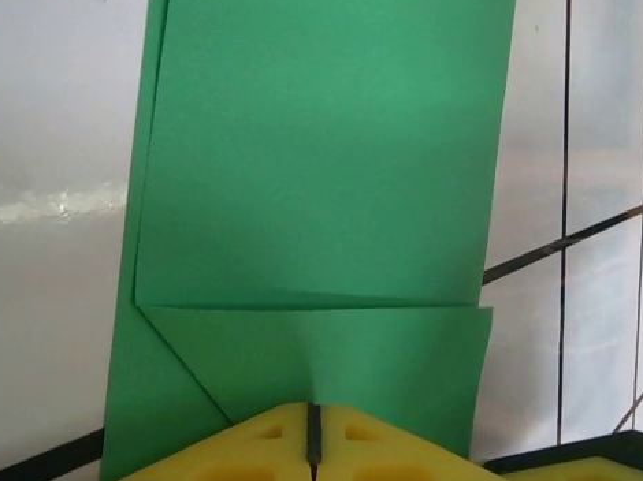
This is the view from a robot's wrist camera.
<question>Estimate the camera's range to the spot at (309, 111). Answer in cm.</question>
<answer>about 9.3 centimetres</answer>
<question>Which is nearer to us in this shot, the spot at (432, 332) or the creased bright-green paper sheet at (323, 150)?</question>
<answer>the creased bright-green paper sheet at (323, 150)</answer>
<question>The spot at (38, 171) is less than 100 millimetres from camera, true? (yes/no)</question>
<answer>yes</answer>
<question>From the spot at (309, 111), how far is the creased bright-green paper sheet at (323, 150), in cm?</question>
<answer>about 0.7 centimetres</answer>
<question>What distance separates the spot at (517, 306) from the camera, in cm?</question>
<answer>about 16.3 centimetres</answer>
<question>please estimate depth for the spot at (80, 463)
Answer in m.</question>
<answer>about 0.069 metres</answer>
